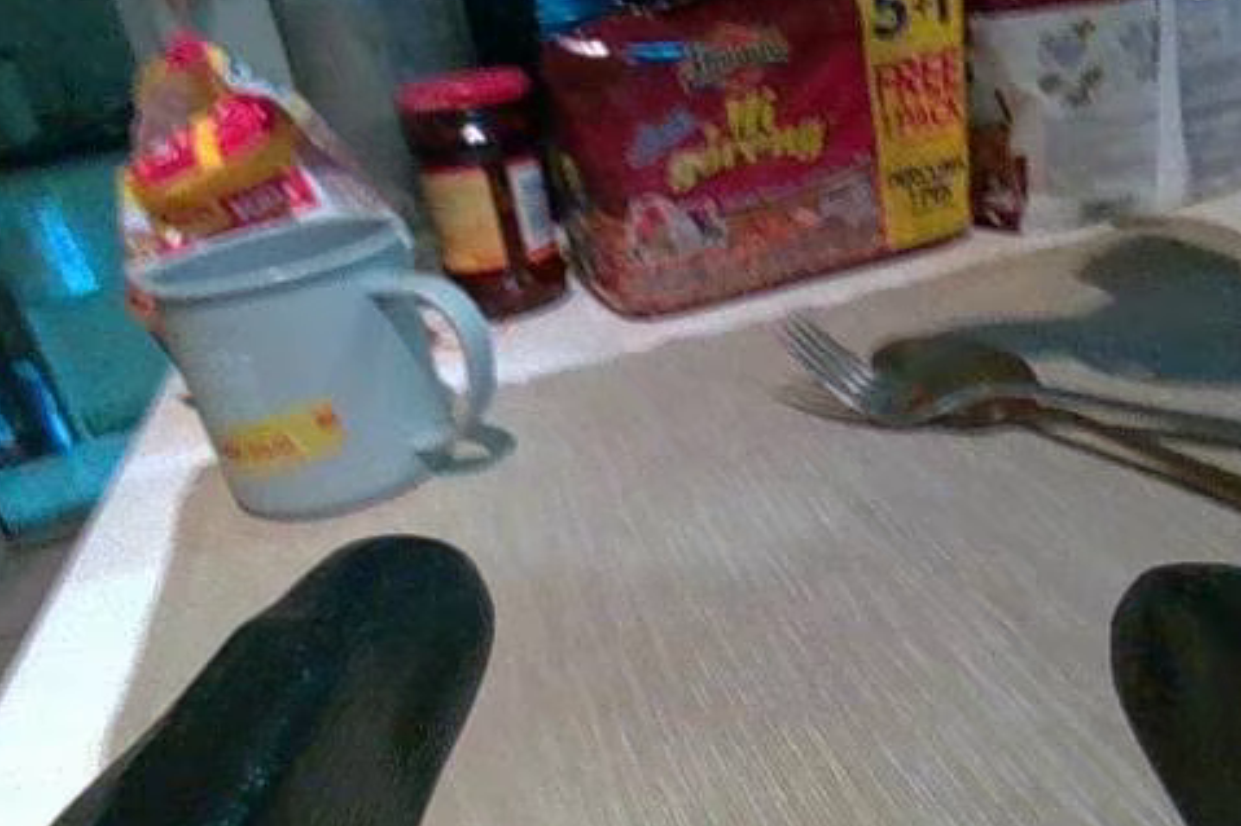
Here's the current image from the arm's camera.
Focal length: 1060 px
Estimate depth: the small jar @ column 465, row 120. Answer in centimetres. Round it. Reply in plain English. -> In this image, the depth of the small jar @ column 465, row 120 is roughly 47 cm.
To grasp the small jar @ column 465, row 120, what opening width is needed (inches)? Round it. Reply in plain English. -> The physical width of the small jar @ column 465, row 120 comes out to 2 in.
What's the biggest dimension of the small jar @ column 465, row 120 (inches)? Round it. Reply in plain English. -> A ruler laid along the small jar @ column 465, row 120 would read about 4 in.
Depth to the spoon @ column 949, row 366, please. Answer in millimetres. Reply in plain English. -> Seen from the camera, the spoon @ column 949, row 366 lies at a depth of 340 mm.
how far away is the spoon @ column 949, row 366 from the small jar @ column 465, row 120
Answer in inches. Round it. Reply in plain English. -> The Euclidean distance from the small jar @ column 465, row 120 to the spoon @ column 949, row 366 measures 10 in.
